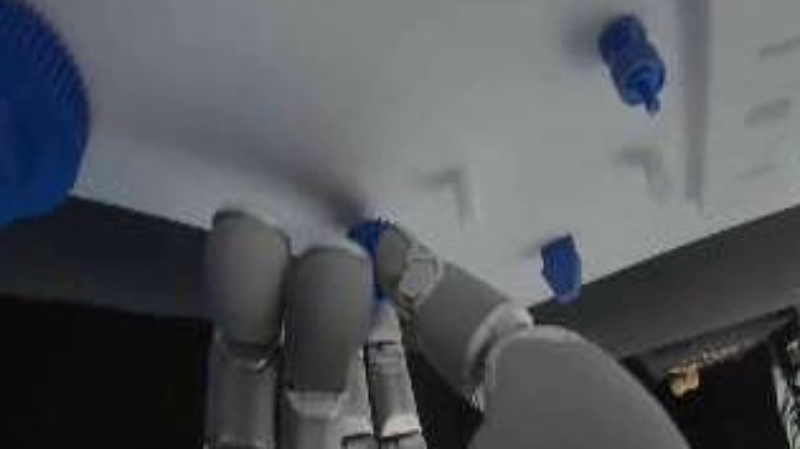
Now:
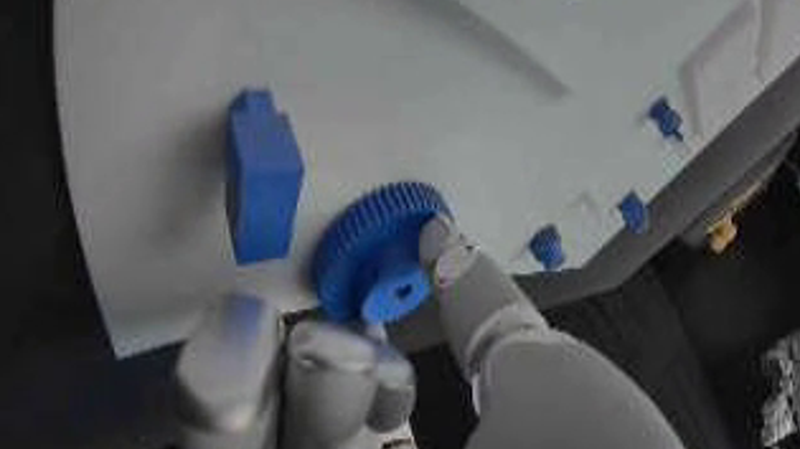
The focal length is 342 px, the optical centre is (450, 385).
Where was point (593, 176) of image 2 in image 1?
[467, 134]
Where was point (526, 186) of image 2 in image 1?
[271, 66]
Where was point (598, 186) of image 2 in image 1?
[486, 172]
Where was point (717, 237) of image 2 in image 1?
[679, 380]
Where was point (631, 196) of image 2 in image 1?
[563, 241]
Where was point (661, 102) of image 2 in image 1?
[630, 25]
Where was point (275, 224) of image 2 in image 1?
moved
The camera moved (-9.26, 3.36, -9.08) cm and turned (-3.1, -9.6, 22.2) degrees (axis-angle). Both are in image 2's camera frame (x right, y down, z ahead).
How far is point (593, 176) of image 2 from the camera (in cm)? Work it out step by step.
In image 1: (467, 134)
Lens distortion: too large to triangulate
Estimated depth ≈ 18.6 cm
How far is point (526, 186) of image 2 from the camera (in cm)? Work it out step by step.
In image 1: (271, 66)
Lens distortion: too large to triangulate
Estimated depth ≈ 15.9 cm
